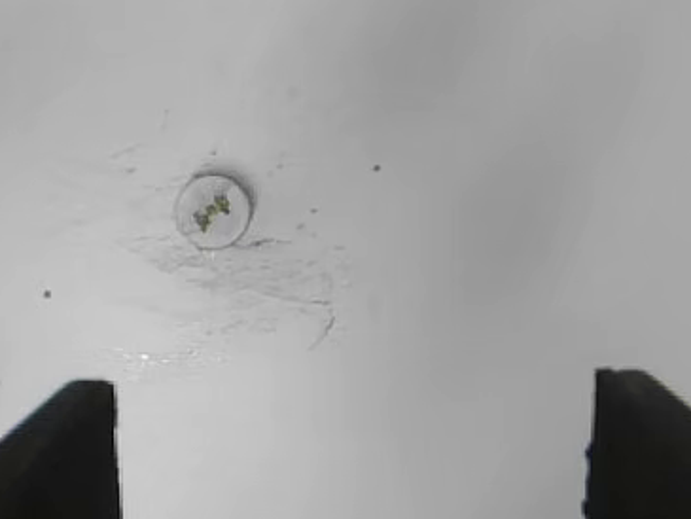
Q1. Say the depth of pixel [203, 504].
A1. Pixel [203, 504] sits about 383 millimetres away.

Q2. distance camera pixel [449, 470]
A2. Roughly 389 millimetres.

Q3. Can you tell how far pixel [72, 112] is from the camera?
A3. It's roughly 369 millimetres from the lens.

